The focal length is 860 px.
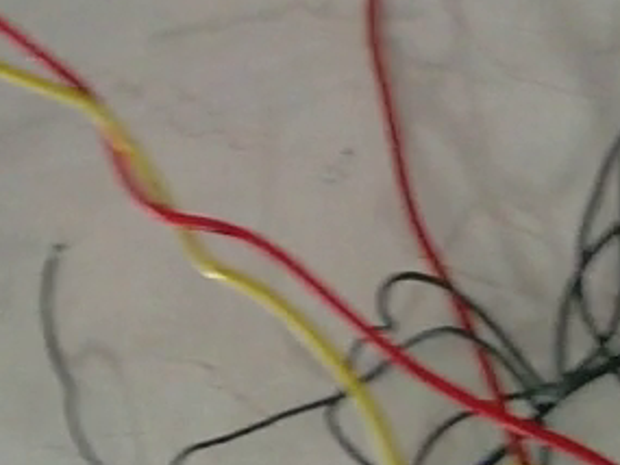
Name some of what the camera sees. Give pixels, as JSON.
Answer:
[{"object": "yellow cable", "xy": [20, 79]}]

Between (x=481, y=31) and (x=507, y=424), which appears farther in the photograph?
(x=481, y=31)

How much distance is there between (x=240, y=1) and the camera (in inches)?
10.48

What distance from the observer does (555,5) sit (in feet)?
0.68

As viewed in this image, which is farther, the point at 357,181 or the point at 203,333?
the point at 203,333

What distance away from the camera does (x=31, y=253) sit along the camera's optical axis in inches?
12.29

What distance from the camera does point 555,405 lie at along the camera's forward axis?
0.20 meters

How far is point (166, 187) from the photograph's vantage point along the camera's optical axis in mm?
274

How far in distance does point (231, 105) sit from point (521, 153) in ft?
0.31

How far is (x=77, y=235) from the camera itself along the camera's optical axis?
0.30 metres

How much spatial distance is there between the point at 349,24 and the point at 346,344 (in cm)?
8.9

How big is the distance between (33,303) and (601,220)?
7.98 inches

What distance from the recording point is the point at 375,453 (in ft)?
0.72

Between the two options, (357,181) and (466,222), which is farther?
(357,181)

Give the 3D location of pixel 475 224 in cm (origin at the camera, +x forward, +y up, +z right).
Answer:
(21.2, 0.2, 4.0)

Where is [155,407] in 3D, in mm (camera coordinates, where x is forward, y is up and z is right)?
(266, -54, -48)

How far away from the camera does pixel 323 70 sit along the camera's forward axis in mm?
244
